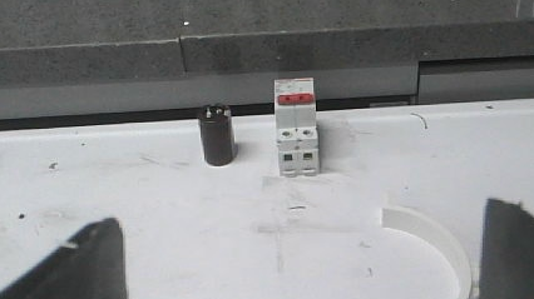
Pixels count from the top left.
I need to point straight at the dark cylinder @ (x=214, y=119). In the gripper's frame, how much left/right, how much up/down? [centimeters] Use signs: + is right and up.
-7.6, -13.9
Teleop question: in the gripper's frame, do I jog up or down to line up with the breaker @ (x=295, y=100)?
down
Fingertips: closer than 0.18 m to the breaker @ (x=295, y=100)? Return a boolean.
false
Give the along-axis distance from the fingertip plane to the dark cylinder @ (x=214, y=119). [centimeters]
39.7
